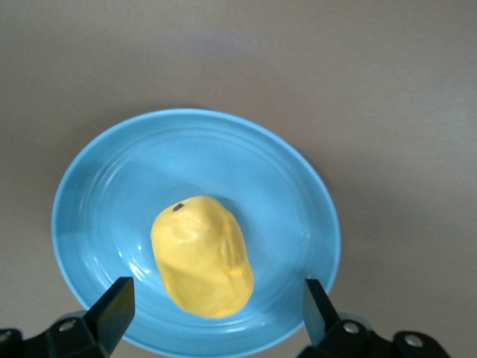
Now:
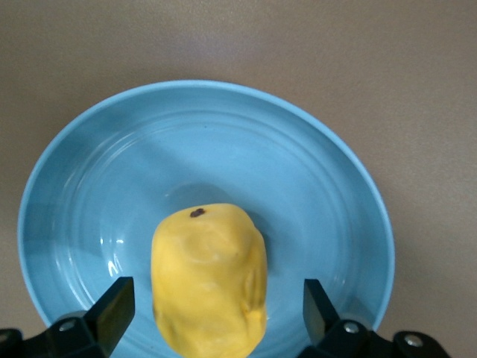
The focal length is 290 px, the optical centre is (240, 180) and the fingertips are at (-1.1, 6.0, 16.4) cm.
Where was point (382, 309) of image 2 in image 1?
[337, 254]
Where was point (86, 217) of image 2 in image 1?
[101, 229]
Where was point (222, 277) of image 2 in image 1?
[202, 249]
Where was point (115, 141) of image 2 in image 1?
[108, 167]
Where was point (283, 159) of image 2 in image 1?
[238, 152]
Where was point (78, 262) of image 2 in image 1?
[102, 260]
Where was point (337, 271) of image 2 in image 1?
[302, 228]
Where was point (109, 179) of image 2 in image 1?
[111, 196]
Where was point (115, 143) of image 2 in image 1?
[109, 168]
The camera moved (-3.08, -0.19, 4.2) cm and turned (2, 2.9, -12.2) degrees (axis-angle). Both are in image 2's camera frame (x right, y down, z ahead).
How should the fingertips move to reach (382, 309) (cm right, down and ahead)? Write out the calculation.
Same point in image 1: (337, 254)
Lens distortion: small
Without the rotation = (337, 254) rotated by (-2, -2.9, 12.2) degrees = (303, 281)
Shift in x = 303 − 382 = -79 px
Pixels from centre = 303 − 240 = 63 px
Depth = (focal length × move right − pixels from centre × move ahead) ÷ shift = (290 × (-3.08) − 63 × 4.2) ÷ (-79) = (-893.2 − 264.6) ÷ (-79) = -1157.8 ÷ (-79) = 14.7 cm
Right of the camera = (x − centre x) × depth ÷ focal length = (382 − 240) × 14.7 ÷ 290 = 7.2 cm
Down from the camera = (y − centre y) × depth ÷ focal length = (309 − 180) × 14.7 ÷ 290 = 6.5 cm
From the fingertips = (right, down, depth) − fingertips = (7.2, 6.5, 14.7) − (-1.1, 6.0, 16.4) = (8.3, 0.5, -1.7) cm
Between the fingers? no
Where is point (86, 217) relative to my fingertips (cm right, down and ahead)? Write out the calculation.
Same point in image 1: (101, 229)
Lens distortion: small, but there's too little parallax to triangulate reliably
Depth by eye ≈ 16.5 cm
Right of the camera = (x − centre x) × depth ÷ focal length = (86 − 240) × 16.5 ÷ 290 = -8.8 cm
Down from the camera = (y − centre y) × depth ÷ focal length = (217 − 180) × 16.5 ÷ 290 = 2.1 cm
From the fingertips = (right, down, depth) − fingertips = (-8.8, 2.1, 16.5) − (-1.1, 6.0, 16.4) = (-7.7, -3.9, 0.1) cm
Between the fingers? no
